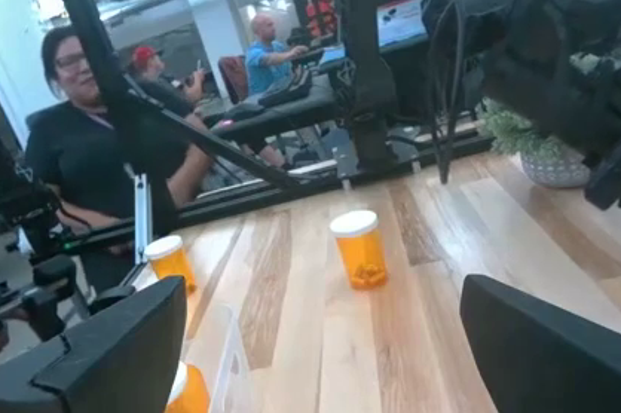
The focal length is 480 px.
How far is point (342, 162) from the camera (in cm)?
76.9
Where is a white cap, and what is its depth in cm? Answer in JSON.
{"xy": [355, 223], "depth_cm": 45.2}
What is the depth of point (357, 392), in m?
0.343
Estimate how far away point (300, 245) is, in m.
0.607
